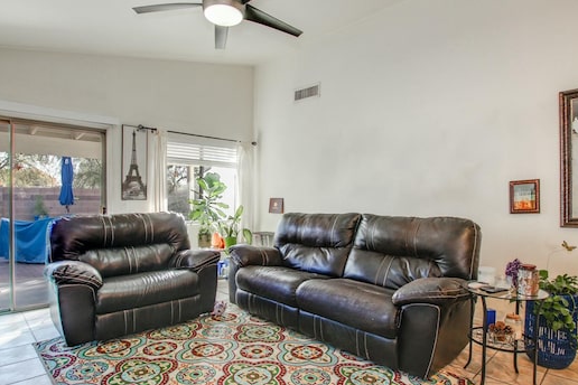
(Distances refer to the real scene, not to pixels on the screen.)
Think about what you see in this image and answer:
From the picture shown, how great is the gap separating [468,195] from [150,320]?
307 centimetres

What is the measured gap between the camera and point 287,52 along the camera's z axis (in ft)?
16.6

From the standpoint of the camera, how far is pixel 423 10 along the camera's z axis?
12.0ft

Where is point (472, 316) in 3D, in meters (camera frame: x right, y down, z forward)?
(1.33, 0.90, 2.60)

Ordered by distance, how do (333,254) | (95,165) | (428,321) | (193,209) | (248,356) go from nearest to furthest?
(428,321) < (248,356) < (333,254) < (95,165) < (193,209)

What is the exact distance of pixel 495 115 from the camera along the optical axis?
317 centimetres

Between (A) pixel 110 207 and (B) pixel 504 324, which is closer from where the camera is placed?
(B) pixel 504 324

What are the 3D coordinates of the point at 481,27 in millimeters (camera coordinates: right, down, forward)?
(1781, -1534, 3258)

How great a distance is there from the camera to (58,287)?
265 centimetres

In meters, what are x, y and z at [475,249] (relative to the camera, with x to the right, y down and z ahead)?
(1.39, 0.42, 2.67)

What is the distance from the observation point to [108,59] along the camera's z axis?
4276 millimetres

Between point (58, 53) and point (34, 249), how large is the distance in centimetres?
220

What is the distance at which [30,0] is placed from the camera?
2756 millimetres

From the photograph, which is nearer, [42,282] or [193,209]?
[42,282]

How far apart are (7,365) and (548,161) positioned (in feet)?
14.3

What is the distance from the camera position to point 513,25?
3059mm

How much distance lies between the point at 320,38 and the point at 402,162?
6.87 ft

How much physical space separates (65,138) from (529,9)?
4879 millimetres

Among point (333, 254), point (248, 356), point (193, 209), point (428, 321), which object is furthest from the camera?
point (193, 209)

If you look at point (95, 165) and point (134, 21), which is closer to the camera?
point (134, 21)

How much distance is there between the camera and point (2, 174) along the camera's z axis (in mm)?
3671

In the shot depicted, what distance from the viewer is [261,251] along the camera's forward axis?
3717 mm

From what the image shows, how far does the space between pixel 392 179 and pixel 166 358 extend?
9.13 feet
